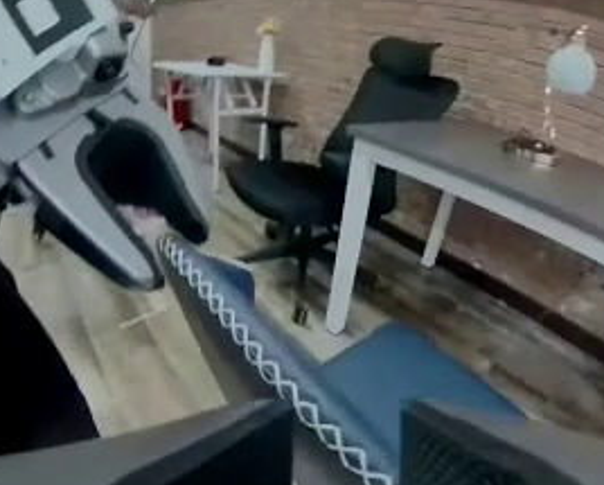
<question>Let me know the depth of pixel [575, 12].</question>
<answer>33.0 inches.</answer>
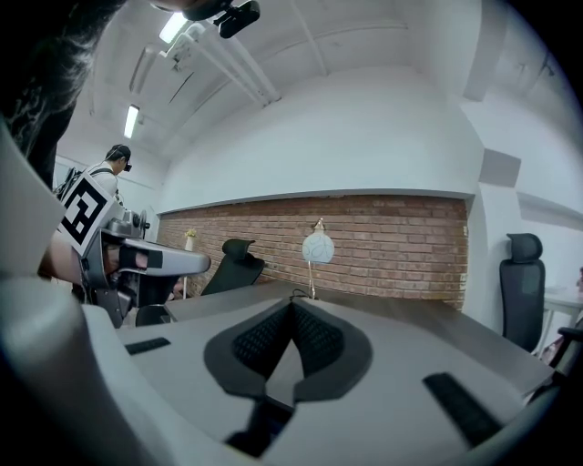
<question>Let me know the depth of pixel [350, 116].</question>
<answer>33.6 inches.</answer>
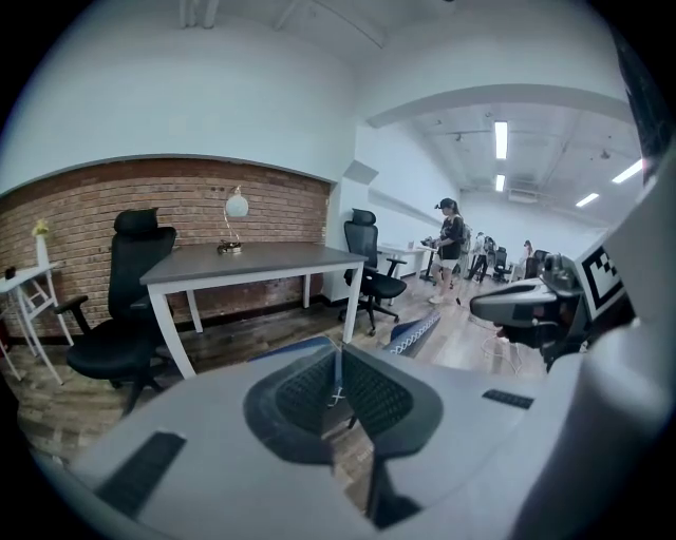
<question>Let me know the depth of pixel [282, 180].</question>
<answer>50.6 inches.</answer>
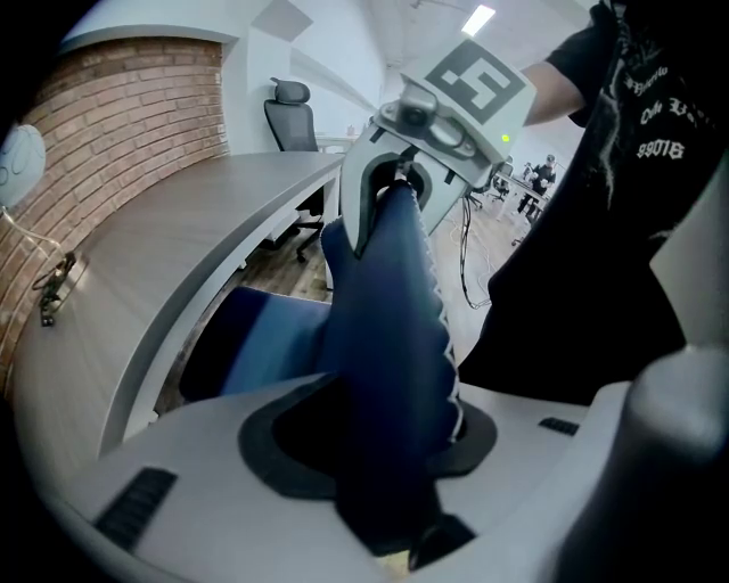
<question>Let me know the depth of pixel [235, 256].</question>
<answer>7.9 inches.</answer>
